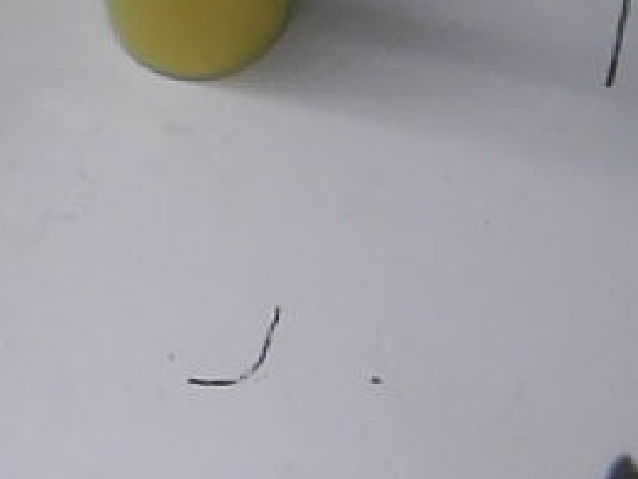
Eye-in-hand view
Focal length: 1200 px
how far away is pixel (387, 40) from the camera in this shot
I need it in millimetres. Approximately 412 mm.
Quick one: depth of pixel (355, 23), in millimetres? Approximately 414 mm.
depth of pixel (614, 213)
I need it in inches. Approximately 15.5 in.
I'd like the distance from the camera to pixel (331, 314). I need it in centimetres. Approximately 37.3 cm.
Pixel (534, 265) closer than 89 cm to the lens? Yes.
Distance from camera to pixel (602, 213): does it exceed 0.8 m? No.
